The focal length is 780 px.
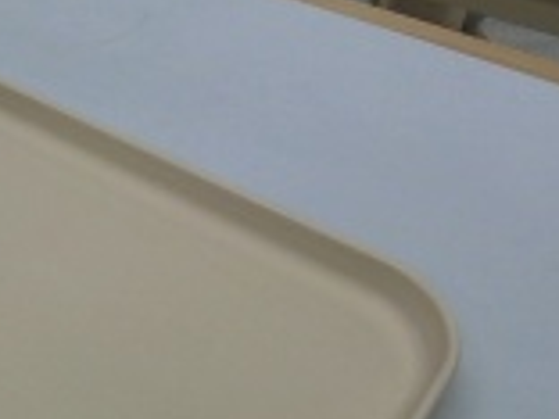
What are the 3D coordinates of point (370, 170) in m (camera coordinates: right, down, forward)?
(0.036, -0.016, 0.310)

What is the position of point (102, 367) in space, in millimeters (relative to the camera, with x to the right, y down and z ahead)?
(-46, 40, 203)

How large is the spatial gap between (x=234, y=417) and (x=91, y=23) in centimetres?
27.0

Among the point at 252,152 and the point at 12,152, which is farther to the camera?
the point at 252,152

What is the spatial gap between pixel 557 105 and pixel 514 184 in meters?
0.09

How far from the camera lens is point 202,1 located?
1.486 ft

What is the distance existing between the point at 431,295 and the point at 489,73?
221 millimetres

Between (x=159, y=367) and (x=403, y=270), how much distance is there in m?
0.08

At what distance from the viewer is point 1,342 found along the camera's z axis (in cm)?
20.5

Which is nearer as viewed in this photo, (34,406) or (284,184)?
(34,406)

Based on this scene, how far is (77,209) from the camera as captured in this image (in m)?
0.26

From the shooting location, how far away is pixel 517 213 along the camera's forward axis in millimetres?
299

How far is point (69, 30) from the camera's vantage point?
0.39m

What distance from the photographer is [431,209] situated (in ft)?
0.96

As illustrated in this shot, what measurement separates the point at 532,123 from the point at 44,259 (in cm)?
23.6

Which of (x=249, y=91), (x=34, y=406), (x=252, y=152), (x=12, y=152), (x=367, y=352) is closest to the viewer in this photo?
(x=34, y=406)

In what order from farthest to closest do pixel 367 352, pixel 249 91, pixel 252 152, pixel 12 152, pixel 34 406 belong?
pixel 249 91 > pixel 252 152 > pixel 12 152 > pixel 367 352 > pixel 34 406

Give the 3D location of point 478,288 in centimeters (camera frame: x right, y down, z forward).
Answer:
(6.3, 2.5, 25.6)

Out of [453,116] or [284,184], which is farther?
[453,116]

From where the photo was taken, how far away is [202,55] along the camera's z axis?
15.13 inches

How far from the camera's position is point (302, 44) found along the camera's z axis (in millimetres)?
414

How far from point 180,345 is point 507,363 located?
3.63 inches

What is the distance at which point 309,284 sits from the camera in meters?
0.24
